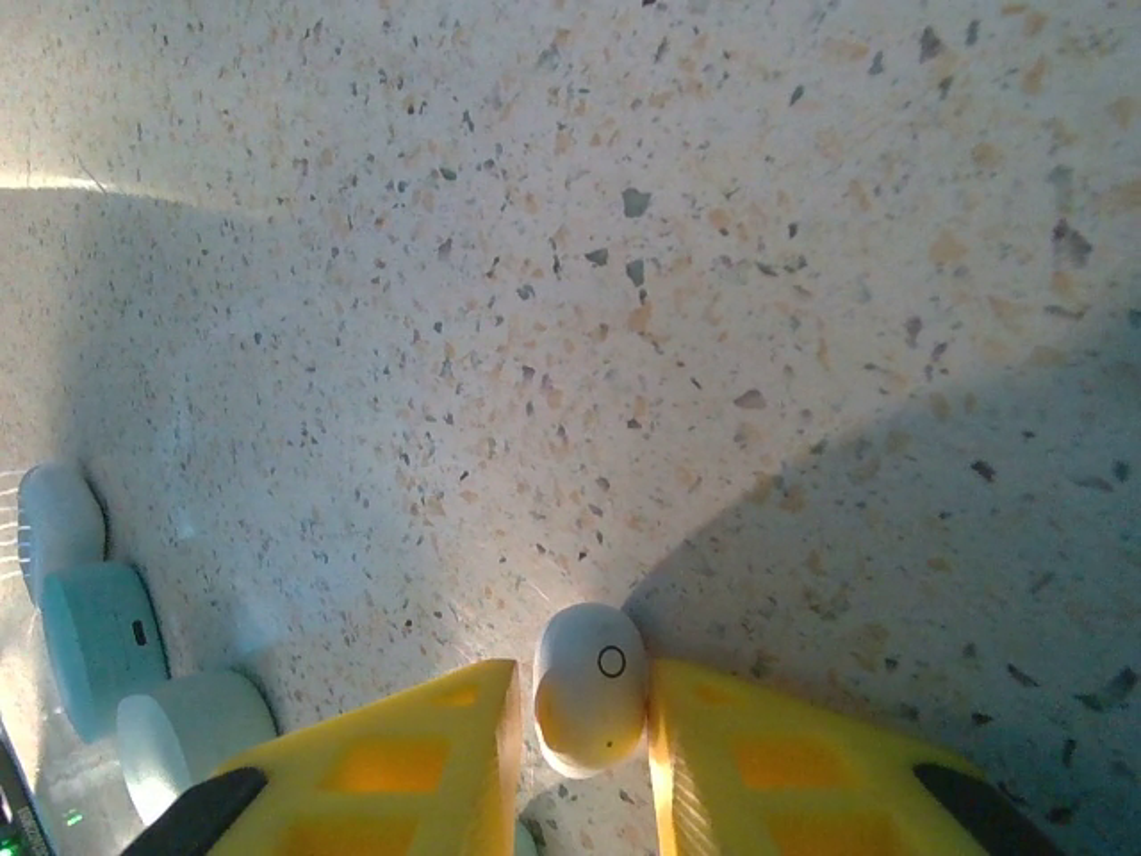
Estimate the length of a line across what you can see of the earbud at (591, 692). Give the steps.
True size ≈ 2.2 cm
Endpoints: (591, 603), (591, 774)
Apparent size = 774 - 603 = 171 px
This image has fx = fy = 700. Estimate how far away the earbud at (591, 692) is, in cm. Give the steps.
Depth = focal length × true size / apparent size = 700 × 2.2 / 171 = 9.0 cm
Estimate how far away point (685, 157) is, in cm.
8.5
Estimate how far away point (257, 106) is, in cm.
14.8
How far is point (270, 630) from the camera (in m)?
0.18
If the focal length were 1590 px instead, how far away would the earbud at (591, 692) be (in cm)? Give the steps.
Depth = focal length × true size / apparent size = 1590 × 2.2 / 171 = 20.5 cm
